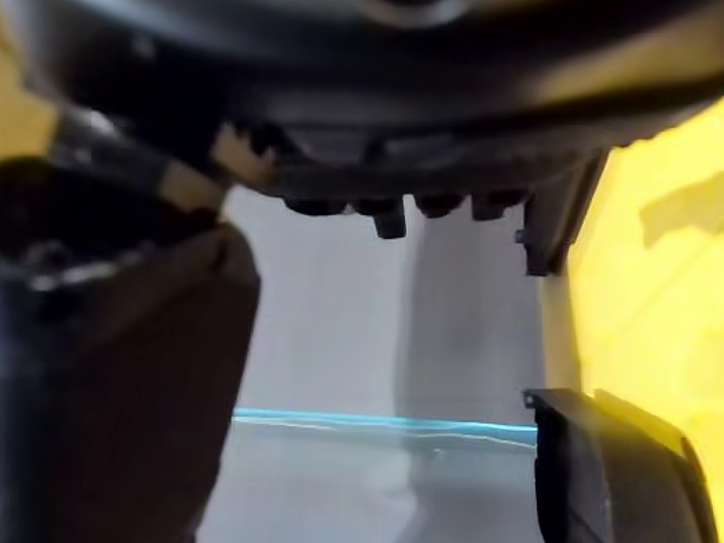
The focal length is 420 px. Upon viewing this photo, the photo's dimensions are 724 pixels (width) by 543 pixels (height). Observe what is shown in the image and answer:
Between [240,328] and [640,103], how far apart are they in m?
0.065

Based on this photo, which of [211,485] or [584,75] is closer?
[584,75]

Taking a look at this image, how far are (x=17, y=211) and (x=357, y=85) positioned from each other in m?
0.043

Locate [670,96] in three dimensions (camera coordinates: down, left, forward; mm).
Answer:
(-22, -39, 53)

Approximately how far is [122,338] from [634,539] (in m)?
0.157

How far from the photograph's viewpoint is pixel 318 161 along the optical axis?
63 millimetres

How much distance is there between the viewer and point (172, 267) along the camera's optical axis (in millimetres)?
56

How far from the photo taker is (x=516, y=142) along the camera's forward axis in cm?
5.7

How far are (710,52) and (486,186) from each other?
0.102 feet

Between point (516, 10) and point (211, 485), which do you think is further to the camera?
point (211, 485)

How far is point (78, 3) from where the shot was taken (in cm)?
4.7

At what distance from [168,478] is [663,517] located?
0.147m

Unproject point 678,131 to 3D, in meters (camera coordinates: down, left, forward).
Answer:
(-0.064, -0.146, 0.193)

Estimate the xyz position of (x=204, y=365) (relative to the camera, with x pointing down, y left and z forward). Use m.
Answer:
(0.014, 0.024, 0.064)

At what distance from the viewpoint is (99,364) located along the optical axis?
4.9 cm

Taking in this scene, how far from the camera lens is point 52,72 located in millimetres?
52

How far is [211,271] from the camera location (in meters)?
0.062

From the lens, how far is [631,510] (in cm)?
13.2

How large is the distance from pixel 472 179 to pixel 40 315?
0.193 ft

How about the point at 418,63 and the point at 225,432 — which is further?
the point at 225,432

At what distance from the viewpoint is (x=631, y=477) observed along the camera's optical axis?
13.7 cm
